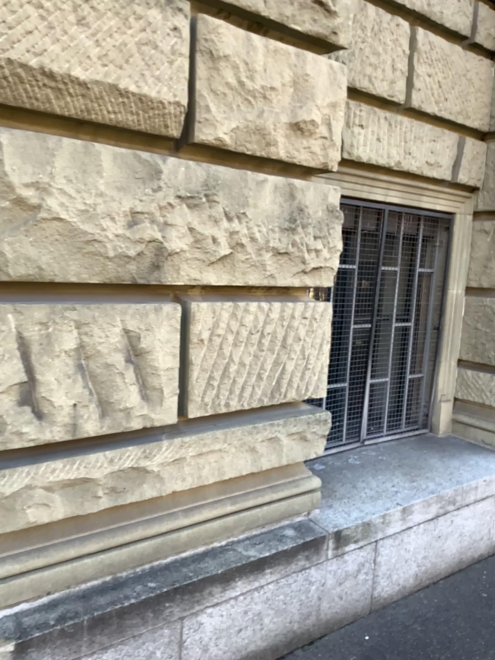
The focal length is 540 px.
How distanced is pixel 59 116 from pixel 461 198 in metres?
2.80

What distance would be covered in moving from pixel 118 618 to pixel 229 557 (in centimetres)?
48

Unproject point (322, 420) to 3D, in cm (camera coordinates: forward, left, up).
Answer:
(246, -34, -44)

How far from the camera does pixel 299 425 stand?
2.37 m

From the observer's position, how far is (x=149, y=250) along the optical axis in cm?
186

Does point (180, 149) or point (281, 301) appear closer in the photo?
point (180, 149)

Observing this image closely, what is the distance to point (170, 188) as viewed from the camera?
1870mm

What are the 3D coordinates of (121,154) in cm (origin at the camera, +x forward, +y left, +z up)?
(178, 41, 55)

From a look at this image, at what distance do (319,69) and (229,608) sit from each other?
2194 millimetres

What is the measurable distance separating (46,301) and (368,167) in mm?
2005

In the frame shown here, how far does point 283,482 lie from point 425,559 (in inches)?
42.8

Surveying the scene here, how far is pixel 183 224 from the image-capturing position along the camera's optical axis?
1917 millimetres

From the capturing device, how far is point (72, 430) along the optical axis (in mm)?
1768

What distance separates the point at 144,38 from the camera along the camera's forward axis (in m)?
1.74

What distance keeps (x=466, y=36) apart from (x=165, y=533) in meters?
3.39

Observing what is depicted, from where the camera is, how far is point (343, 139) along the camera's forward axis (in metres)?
2.77

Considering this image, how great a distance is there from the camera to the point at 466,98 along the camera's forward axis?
347 cm

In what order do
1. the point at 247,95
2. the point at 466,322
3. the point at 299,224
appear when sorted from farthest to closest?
the point at 466,322
the point at 299,224
the point at 247,95

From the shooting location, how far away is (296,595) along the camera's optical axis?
7.68 feet

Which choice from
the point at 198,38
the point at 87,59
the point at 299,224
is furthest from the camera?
the point at 299,224

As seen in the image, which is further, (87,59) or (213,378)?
(213,378)

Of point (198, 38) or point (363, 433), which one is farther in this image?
point (363, 433)

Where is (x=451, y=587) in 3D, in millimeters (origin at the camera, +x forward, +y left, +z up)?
(2896, -1092, -1415)
